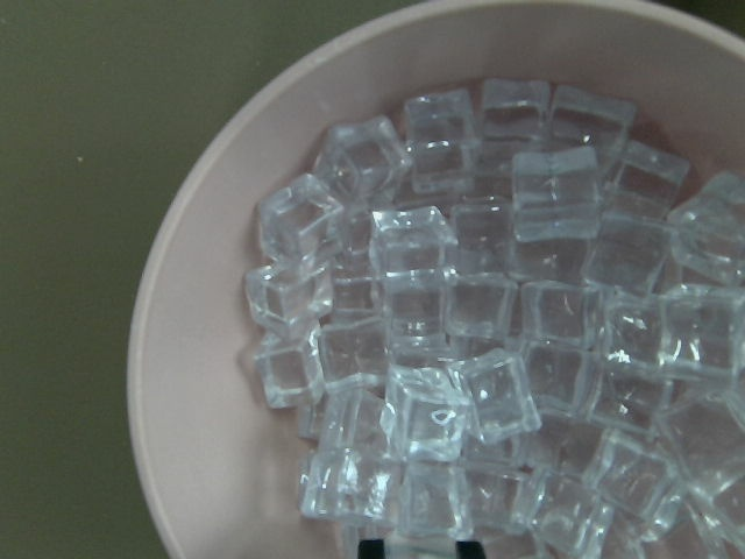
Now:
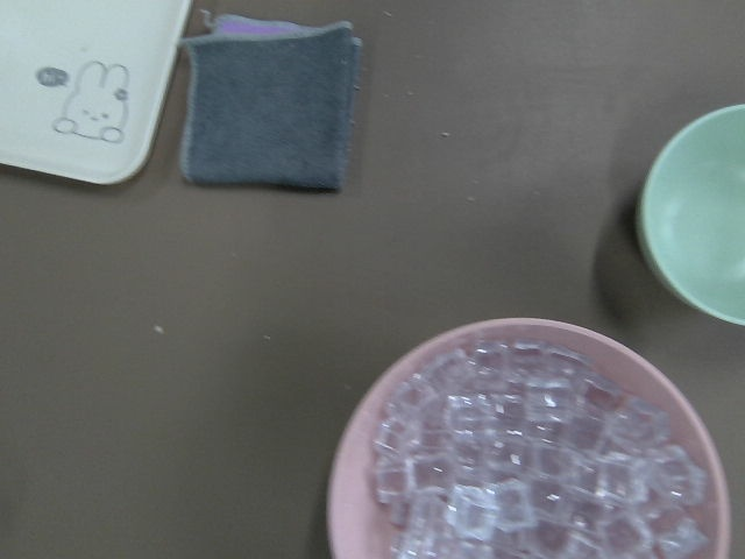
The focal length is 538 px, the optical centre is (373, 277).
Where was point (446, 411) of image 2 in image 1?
[369, 243]
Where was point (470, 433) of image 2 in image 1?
[414, 276]
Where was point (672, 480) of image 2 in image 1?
out of view
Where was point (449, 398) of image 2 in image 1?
[373, 218]
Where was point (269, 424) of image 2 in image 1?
[113, 304]
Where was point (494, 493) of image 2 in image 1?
[462, 376]
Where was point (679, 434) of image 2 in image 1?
out of view
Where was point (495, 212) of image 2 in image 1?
out of view
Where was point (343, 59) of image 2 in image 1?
out of view
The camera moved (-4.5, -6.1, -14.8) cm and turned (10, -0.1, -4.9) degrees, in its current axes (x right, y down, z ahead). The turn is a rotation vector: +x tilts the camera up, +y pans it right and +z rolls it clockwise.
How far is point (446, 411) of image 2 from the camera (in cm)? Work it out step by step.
Match in image 1: (369, 243)
Lens distortion: small
With the camera's turn undone = (369, 243) rotated by (-10, 0.1, 4.9) degrees = (369, 337)
Parallax in x = 369 - 446 = -77 px
Pixels from centre = 369 - 373 = -4 px
Depth = (focal length * move right - pixels from centre * move ahead) / parallax = (538 * (-4.5) - (-4) * (-14.8)) / (-77) = (-2421 - 59.2) / (-77) = -2480.2 / (-77) = 32.2 cm
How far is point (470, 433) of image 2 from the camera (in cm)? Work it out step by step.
Match in image 1: (414, 276)
Lens distortion: small
With the camera's turn undone = (414, 276) rotated by (-10, 0.1, 4.9) degrees = (411, 374)
Parallax in x = 411 - 470 = -59 px
Pixels from centre = 411 - 373 = 38 px
Depth = (focal length * move right - pixels from centre * move ahead) / parallax = (538 * (-4.5) - 38 * (-14.8)) / (-59) = (-2421 - (-562.4)) / (-59) = -1858.6 / (-59) = 31.5 cm
